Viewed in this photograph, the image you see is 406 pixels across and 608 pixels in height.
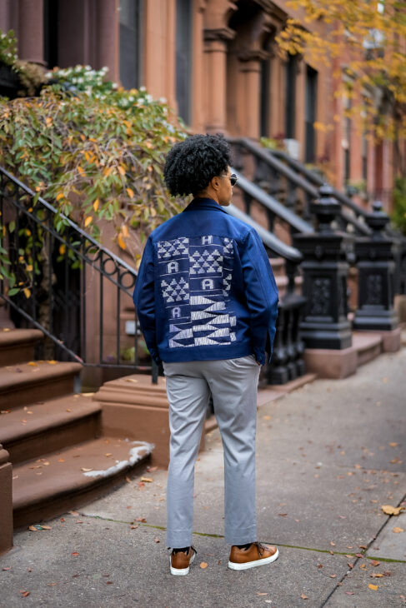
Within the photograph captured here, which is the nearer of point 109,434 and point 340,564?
point 340,564

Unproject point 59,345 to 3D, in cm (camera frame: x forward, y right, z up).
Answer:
(614, -108, -31)

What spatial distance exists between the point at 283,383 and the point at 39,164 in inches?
143

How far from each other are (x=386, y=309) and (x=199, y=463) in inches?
262

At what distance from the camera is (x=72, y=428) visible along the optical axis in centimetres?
549

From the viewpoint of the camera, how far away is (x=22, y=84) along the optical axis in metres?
7.12

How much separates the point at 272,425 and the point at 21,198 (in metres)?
2.86

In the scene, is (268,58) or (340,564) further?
(268,58)

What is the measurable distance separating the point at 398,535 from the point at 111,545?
156 cm

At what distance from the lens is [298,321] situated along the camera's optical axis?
30.0 feet

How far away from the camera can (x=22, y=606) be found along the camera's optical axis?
11.5 feet

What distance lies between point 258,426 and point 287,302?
6.81 ft

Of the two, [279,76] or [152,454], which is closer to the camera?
[152,454]

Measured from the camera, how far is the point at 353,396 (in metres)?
8.49

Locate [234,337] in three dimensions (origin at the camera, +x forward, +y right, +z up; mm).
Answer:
(3723, 145, -155)

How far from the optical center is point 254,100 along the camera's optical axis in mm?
15328

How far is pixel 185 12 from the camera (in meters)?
12.9

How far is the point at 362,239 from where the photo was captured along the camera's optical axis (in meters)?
11.8

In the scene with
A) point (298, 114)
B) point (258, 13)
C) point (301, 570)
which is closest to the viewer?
point (301, 570)

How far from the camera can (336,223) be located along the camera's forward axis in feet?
47.7

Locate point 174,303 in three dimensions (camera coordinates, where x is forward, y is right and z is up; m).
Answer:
(3.78, -0.13, 0.00)

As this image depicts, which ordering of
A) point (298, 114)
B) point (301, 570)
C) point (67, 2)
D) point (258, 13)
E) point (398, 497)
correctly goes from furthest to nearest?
1. point (298, 114)
2. point (258, 13)
3. point (67, 2)
4. point (398, 497)
5. point (301, 570)

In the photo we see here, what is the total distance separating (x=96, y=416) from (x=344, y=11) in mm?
8796
